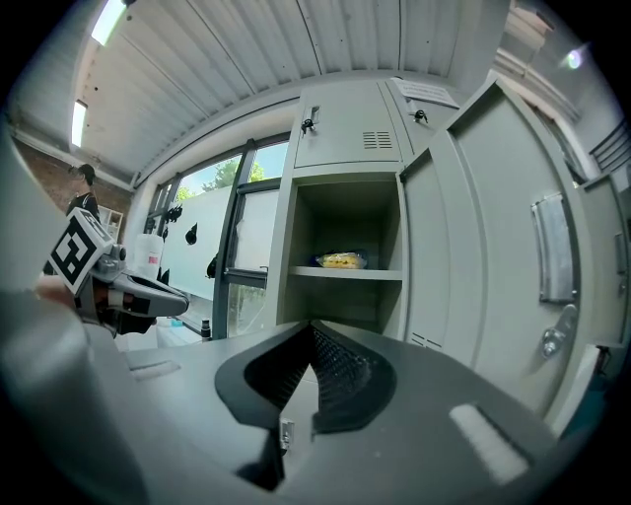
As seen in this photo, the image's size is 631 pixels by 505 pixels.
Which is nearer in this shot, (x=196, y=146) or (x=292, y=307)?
(x=292, y=307)

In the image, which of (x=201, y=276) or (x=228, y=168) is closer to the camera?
(x=201, y=276)

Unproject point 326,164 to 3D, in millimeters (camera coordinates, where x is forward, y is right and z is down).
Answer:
(324, 31, -202)

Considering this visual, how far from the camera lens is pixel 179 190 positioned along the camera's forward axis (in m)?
1.829

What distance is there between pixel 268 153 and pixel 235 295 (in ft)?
4.831

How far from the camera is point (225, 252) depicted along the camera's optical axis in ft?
3.960

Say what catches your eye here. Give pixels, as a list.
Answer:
- person (87,187)

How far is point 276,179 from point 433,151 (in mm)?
1262

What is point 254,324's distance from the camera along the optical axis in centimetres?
114.0

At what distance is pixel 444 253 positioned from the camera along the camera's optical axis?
172 mm

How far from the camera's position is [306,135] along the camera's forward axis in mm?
358

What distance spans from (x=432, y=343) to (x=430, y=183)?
0.823ft

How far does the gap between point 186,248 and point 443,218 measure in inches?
85.57

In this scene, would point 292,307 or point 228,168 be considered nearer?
point 292,307

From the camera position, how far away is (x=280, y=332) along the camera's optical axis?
86mm

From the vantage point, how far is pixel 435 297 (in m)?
0.180

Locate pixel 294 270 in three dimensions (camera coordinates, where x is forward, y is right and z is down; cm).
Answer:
(35.9, -4.8, 5.1)

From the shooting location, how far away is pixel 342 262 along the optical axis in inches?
13.44
